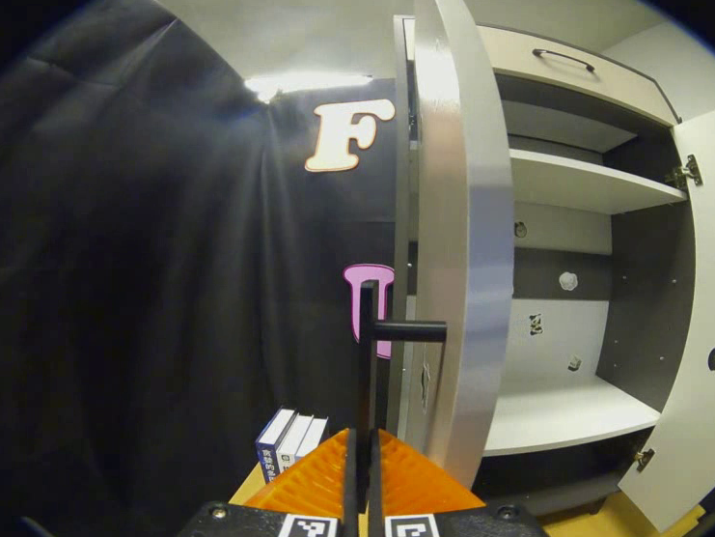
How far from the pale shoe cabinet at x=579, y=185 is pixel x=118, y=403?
~954 millimeters.
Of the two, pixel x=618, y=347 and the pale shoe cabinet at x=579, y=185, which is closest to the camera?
The pale shoe cabinet at x=579, y=185.
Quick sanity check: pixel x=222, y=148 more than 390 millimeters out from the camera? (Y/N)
Y.
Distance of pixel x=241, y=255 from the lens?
~788 millimeters.
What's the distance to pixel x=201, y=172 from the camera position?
~694 millimeters.
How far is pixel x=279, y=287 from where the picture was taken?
~788 millimeters.
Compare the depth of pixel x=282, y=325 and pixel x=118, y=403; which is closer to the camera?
Pixel x=118, y=403.
